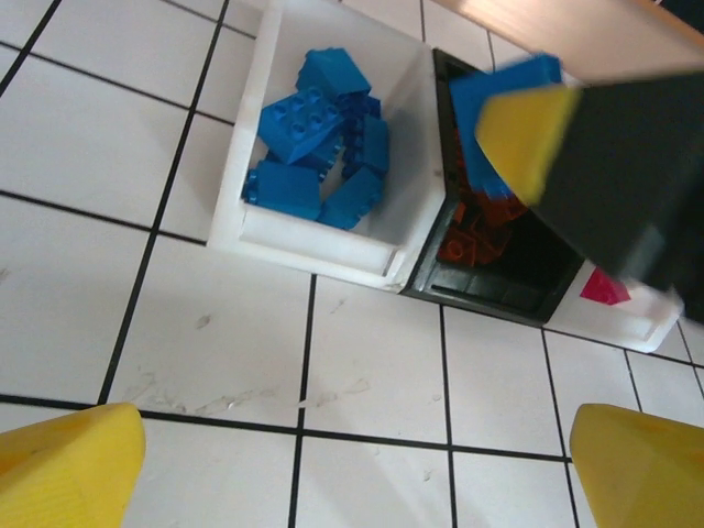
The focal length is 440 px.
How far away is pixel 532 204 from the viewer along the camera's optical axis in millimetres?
135

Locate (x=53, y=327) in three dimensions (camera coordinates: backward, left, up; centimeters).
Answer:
(-20.9, 14.4, -2.9)

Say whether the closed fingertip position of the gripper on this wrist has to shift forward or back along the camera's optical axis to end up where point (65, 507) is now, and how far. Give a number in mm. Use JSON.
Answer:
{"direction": "back", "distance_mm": 23}

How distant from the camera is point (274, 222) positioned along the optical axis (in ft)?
0.78

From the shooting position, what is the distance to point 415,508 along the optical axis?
247 mm

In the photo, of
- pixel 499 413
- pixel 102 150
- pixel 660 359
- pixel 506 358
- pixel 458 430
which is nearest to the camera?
pixel 102 150

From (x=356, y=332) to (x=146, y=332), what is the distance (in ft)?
0.41

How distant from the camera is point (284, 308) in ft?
0.87

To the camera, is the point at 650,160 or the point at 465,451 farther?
the point at 465,451

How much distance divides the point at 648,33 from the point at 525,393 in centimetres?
52.4

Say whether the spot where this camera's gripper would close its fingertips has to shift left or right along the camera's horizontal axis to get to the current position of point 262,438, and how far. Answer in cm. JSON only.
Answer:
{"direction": "left", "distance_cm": 4.8}

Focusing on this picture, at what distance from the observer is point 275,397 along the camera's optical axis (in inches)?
9.47

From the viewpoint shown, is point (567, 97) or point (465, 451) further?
point (465, 451)

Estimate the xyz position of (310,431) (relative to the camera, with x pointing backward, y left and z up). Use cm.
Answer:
(-24.1, 2.2, -9.2)

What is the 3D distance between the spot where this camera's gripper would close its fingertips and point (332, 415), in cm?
16.5

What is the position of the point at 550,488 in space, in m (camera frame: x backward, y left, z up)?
(-0.292, -0.136, -0.151)

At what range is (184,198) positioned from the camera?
26.8 centimetres

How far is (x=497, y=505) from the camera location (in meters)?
0.27

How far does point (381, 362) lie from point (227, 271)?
112 mm

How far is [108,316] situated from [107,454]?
0.526 feet

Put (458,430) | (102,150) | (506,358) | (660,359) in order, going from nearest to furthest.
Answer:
1. (102,150)
2. (458,430)
3. (506,358)
4. (660,359)

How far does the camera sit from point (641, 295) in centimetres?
36.6

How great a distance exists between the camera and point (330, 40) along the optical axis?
0.30 metres

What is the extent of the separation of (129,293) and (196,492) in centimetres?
10.7

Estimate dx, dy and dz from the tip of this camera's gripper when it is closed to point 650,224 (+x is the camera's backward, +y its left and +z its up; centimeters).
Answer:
(-2.4, -8.1, 4.6)

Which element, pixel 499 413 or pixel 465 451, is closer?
pixel 465 451

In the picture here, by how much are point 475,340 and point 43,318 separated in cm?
26.7
